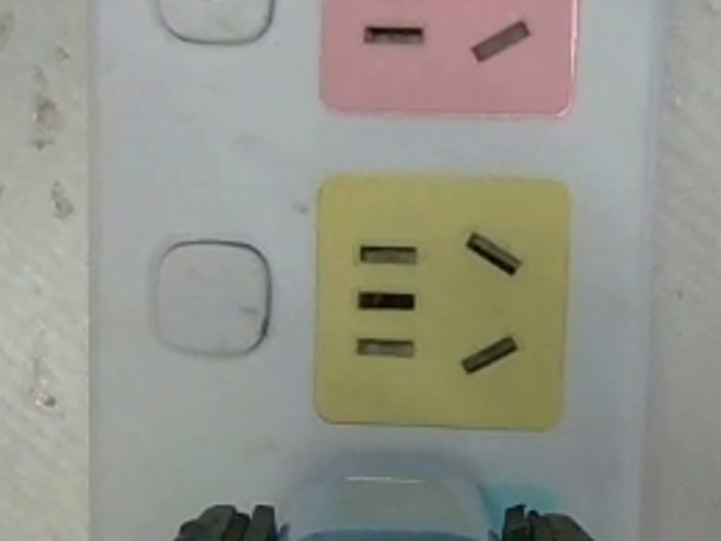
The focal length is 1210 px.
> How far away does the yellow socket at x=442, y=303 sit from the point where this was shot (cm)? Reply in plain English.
The estimated depth of the yellow socket at x=442, y=303 from the camera is 17 cm.
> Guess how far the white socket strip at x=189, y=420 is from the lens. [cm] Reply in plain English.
From the viewpoint of this photo, the white socket strip at x=189, y=420 is 17 cm away.
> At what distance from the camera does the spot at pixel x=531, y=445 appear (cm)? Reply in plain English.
Relative to the camera, the spot at pixel x=531, y=445 sits at a depth of 17 cm.
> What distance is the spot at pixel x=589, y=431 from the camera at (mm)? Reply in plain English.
From the viewpoint of this photo, the spot at pixel x=589, y=431 is 170 mm away.
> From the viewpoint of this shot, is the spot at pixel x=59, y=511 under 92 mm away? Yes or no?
no
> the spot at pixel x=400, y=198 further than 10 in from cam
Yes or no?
no
